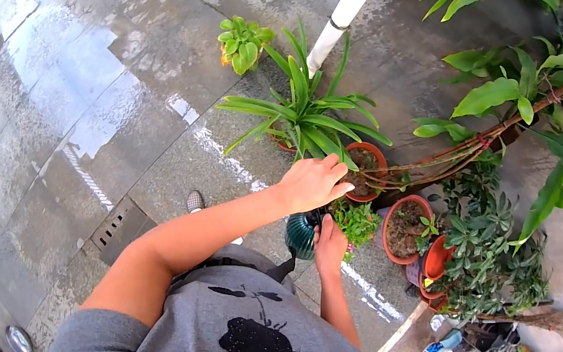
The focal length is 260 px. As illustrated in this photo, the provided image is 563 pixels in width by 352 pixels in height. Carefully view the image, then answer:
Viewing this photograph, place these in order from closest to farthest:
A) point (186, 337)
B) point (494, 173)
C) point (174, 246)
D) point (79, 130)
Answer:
point (186, 337) < point (174, 246) < point (494, 173) < point (79, 130)

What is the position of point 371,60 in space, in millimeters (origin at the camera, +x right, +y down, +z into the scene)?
(393, -485, 963)

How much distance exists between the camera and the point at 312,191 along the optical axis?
40.9 cm

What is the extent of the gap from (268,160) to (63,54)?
1739 millimetres

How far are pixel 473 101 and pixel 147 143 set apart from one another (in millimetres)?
1494

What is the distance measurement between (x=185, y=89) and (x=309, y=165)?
1.216m

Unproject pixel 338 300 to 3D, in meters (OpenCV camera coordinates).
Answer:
(0.112, 0.235, 0.441)

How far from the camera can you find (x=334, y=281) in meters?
0.456

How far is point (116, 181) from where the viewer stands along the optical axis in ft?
4.154

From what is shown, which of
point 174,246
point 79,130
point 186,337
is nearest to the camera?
point 186,337

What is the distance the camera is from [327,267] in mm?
465

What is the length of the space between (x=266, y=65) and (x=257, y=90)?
0.168 m

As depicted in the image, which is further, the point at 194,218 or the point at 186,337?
the point at 194,218

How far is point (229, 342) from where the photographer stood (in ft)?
0.701

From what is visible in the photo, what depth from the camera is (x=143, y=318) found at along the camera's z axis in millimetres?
199

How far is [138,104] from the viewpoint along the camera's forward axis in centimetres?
132.2

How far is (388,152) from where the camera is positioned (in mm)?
1384

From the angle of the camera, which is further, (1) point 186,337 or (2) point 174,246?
(2) point 174,246

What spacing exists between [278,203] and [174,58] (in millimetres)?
1402

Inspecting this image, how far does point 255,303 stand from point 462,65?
86.1cm

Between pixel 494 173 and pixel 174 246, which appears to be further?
pixel 494 173

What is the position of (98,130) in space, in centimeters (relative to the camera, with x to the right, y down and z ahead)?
(-111.3, -28.5, 126.8)

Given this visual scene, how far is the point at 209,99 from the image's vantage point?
4.597ft
